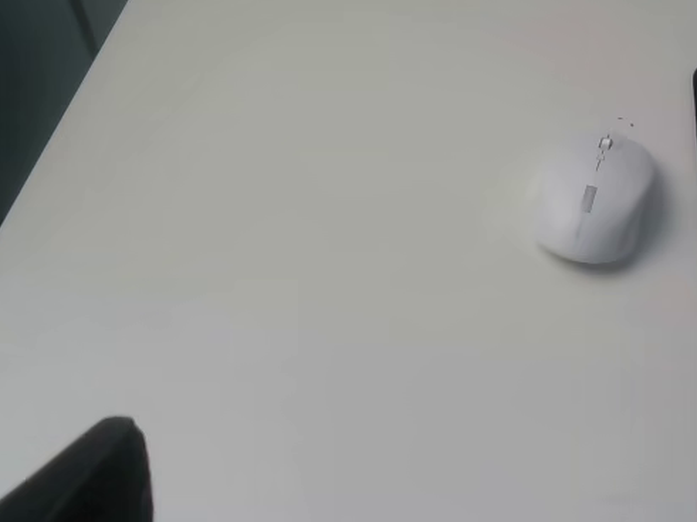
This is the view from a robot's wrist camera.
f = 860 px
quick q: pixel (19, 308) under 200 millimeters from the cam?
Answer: No.
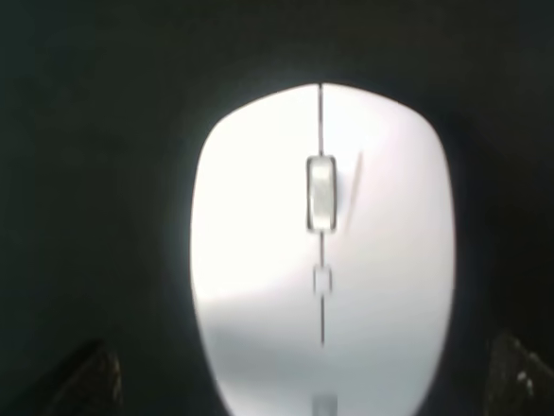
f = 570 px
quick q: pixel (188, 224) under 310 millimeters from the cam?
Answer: Yes.
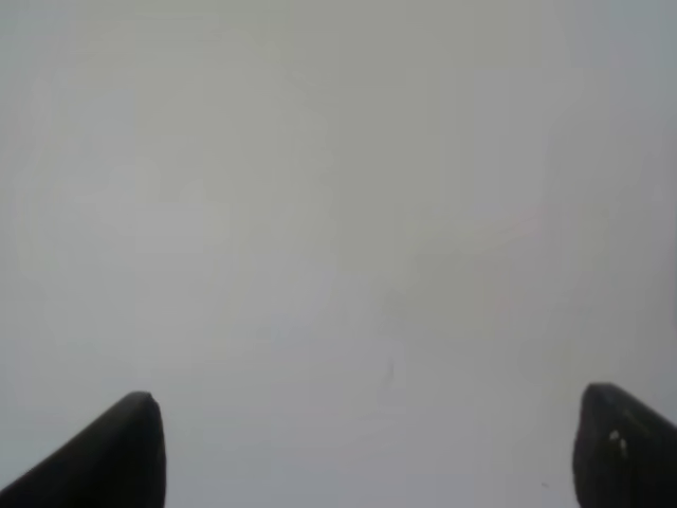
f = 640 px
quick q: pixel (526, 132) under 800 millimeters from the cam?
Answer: Yes.
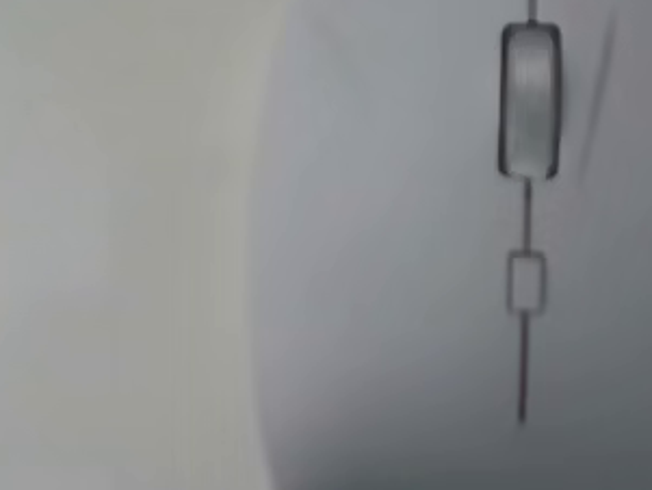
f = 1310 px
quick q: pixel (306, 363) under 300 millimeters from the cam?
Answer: Yes.
